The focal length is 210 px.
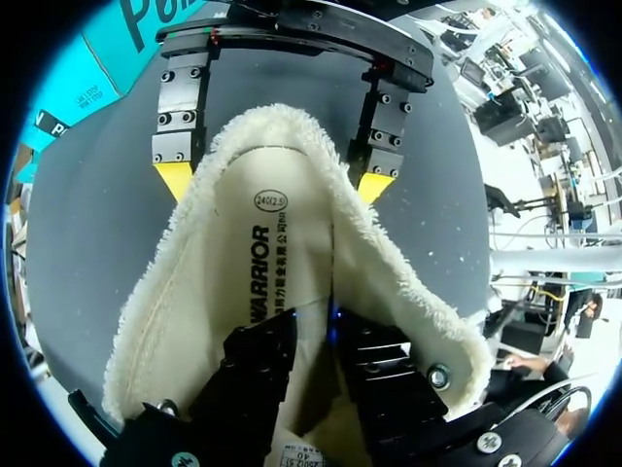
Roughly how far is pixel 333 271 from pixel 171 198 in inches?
4.42

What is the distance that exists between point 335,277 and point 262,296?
40 millimetres

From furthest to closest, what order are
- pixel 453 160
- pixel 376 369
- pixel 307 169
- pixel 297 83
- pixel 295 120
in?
pixel 453 160 > pixel 297 83 > pixel 307 169 > pixel 295 120 > pixel 376 369

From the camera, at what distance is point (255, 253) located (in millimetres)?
102

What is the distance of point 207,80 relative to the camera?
0.060m

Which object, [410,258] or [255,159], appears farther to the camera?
[410,258]

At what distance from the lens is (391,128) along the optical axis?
0.087 m

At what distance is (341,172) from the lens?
8.5 cm

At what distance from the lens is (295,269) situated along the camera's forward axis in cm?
10.7

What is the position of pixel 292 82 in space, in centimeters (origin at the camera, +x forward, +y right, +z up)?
(13.2, -2.0, 12.8)

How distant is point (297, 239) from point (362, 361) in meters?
0.068

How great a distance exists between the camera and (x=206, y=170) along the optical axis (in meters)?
0.071

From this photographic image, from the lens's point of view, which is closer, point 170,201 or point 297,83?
point 170,201

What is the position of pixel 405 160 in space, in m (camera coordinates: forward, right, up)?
(0.151, 0.075, 0.066)

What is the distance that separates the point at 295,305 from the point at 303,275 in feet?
0.056

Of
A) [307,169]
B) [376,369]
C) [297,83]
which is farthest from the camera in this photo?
[297,83]

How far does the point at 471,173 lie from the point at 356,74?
0.166 m

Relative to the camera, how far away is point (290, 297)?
106mm

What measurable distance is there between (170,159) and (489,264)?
11.54 inches

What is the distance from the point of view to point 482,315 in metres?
0.171

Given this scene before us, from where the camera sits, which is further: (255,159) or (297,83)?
(297,83)

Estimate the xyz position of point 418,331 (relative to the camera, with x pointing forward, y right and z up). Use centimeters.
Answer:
(6.6, 3.9, -3.5)

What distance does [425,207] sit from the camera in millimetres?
153
